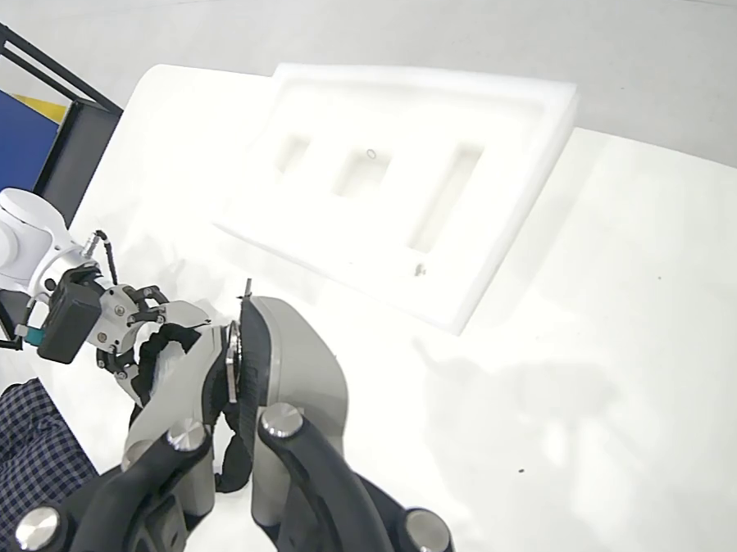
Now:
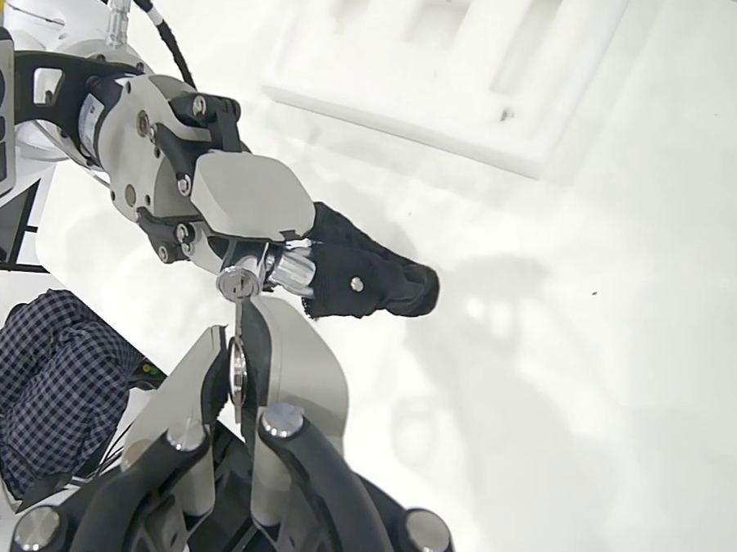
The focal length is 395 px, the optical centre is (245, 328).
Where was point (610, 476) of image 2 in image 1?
out of view
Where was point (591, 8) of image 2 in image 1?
[508, 168]
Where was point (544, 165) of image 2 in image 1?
[459, 323]
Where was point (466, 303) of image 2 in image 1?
[386, 459]
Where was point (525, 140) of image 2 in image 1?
[438, 297]
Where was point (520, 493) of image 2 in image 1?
out of view
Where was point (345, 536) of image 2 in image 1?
on the gripper
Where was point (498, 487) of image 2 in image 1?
out of view
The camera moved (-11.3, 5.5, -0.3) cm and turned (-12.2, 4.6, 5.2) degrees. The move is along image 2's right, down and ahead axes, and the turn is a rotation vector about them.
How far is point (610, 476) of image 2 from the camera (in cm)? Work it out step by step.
Match in image 1: out of view, so can't triangulate
Depth by eye ≈ 32.1 cm
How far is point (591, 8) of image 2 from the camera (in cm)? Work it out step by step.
Match in image 1: (508, 168)
Lens distortion: too large to triangulate
Depth by eye ≈ 28.1 cm
